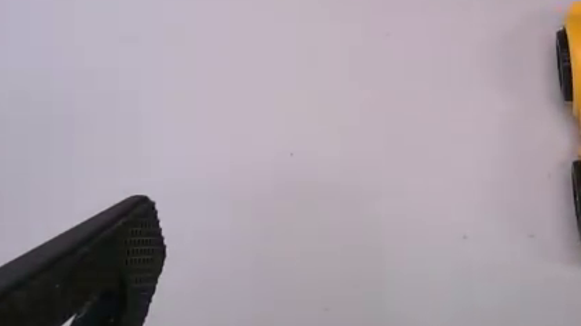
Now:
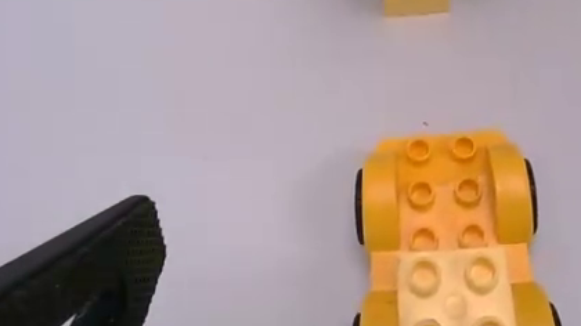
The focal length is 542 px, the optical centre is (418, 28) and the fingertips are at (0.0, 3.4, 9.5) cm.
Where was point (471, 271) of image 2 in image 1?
out of view
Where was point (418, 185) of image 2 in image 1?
out of view
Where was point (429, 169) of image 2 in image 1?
out of view
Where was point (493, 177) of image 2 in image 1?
out of view
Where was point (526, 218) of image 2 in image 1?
out of view
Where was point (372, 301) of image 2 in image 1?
out of view
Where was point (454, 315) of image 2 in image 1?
out of view
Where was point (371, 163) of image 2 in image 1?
[573, 25]
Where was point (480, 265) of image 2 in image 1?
out of view
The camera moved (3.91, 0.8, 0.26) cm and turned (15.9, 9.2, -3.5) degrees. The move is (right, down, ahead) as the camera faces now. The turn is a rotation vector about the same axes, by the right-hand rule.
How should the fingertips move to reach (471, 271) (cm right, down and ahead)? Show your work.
In image 1: out of view, so can't triangulate
Depth ≈ 15.4 cm
Right of the camera = (x − centre x) × depth / focal length = (471 − 418) × 15.4 / 542 = 1.5 cm
Down from the camera = (y − centre y) × depth / focal length = (271 − 28) × 15.4 / 542 = 6.9 cm
Offset = (right, down, depth) − fingertips = (1.5, 6.9, 15.4) − (0.0, 3.4, 9.5) = (1.5, 3.5, 5.9) cm
Would the fingertips close on that exact spot? no
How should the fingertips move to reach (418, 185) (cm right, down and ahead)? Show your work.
In image 1: out of view, so can't triangulate
Depth ≈ 18.7 cm
Right of the camera = (x − centre x) × depth / focal length = (418 − 418) × 18.7 / 542 = 0.0 cm
Down from the camera = (y − centre y) × depth / focal length = (185 − 28) × 18.7 / 542 = 5.4 cm
Offset = (right, down, depth) − fingertips = (0.0, 5.4, 18.7) − (0.0, 3.4, 9.5) = (0.0, 2.0, 9.2) cm
Would the fingertips close on that exact spot? no
